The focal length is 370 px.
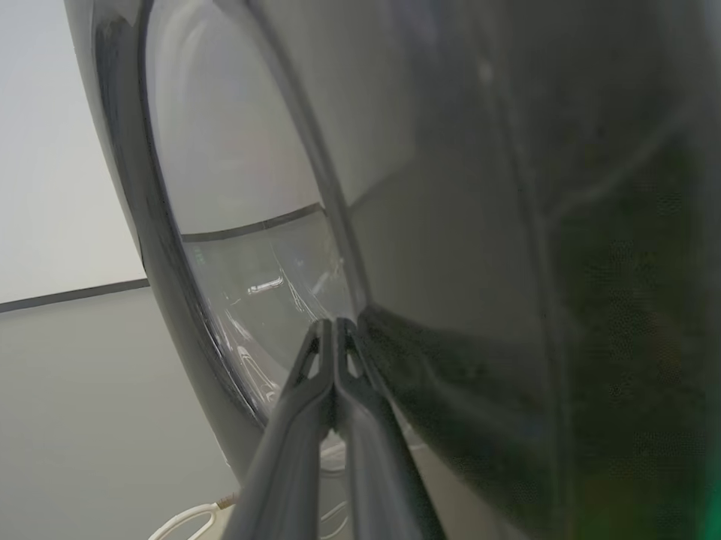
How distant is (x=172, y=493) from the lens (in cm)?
57.6

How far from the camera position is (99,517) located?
53.5cm

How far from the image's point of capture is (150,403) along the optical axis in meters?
0.77

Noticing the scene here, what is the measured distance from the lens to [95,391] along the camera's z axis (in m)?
0.81

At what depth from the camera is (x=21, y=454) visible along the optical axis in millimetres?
647

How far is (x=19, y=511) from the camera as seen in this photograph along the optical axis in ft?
1.77

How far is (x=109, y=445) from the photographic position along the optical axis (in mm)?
670

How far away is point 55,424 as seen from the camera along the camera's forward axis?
28.28 inches

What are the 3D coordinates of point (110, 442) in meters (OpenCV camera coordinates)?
(-0.494, 0.345, 0.674)

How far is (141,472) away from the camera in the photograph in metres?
0.61
